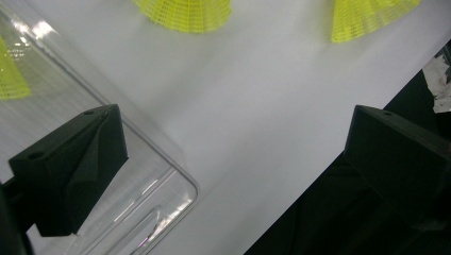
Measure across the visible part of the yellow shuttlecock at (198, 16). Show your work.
Physical size: about 6.1 cm
Edge pixels: (148, 16), (228, 16)
Apparent size = 228 - 148 = 80 px
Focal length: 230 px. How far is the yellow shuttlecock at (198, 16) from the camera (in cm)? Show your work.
Depth = focal length * physical size / apparent size = 230 * 6.1 / 80 = 17.5 cm
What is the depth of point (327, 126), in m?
0.238
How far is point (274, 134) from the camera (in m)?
0.223
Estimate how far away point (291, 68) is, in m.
0.216
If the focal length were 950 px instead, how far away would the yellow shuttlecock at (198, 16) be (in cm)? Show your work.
Depth = focal length * physical size / apparent size = 950 * 6.1 / 80 = 72.4 cm
